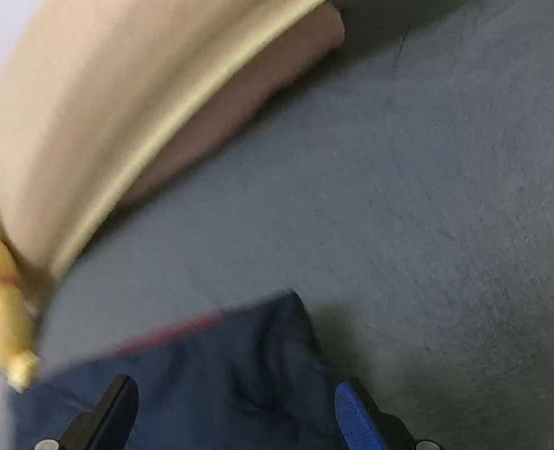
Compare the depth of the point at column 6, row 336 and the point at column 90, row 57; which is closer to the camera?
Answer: the point at column 90, row 57
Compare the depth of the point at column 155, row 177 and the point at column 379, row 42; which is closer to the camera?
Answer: the point at column 379, row 42
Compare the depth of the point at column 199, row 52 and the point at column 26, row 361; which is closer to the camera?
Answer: the point at column 199, row 52
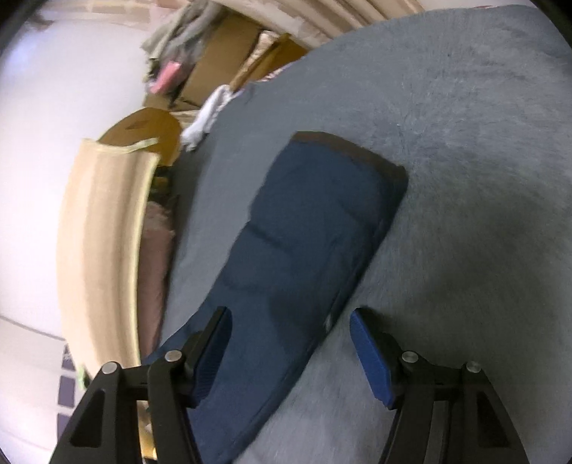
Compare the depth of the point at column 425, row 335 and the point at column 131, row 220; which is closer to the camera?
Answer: the point at column 425, row 335
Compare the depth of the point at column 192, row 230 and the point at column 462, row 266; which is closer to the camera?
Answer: the point at column 462, row 266
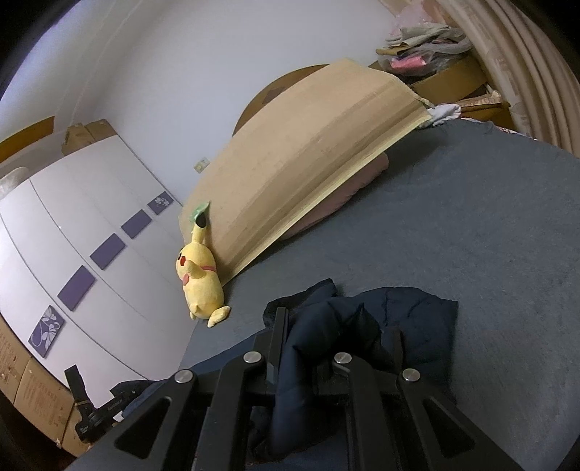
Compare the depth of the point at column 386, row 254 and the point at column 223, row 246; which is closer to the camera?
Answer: the point at column 386, row 254
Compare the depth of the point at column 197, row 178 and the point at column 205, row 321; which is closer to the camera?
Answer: the point at column 205, row 321
